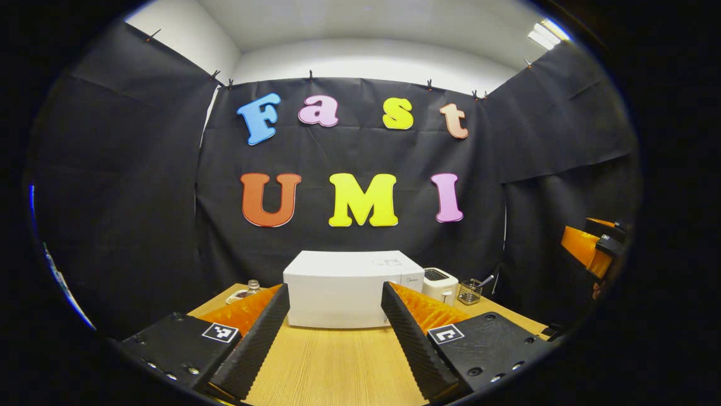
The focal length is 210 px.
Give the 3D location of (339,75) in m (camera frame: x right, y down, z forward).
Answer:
(-0.114, -0.948, 1.082)

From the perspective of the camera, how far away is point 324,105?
1022 mm

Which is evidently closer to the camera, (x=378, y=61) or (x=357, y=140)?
(x=357, y=140)

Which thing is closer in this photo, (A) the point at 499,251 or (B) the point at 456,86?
(A) the point at 499,251

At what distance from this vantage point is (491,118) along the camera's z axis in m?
1.058

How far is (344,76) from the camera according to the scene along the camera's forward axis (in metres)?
1.086

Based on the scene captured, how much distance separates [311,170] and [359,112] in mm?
475

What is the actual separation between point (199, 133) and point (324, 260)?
3.212 feet

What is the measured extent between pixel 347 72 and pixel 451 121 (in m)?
0.771

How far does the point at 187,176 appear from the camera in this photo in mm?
714

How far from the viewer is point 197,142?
0.764m

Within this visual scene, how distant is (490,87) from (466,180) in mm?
1113

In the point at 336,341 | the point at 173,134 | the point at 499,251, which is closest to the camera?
the point at 336,341

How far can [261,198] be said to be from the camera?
90.2 centimetres

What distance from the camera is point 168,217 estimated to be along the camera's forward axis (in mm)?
606

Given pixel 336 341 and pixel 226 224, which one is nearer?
pixel 336 341

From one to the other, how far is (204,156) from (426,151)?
48.05 inches

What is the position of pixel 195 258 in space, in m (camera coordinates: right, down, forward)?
(-0.814, 0.334, 0.732)

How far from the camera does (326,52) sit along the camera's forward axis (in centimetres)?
121.7

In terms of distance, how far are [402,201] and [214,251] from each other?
1.015 metres

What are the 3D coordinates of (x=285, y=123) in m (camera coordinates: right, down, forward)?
(-0.402, -0.498, 0.976)

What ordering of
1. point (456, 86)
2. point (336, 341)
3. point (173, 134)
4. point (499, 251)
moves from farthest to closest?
1. point (456, 86)
2. point (499, 251)
3. point (173, 134)
4. point (336, 341)

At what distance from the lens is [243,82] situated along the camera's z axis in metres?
1.032
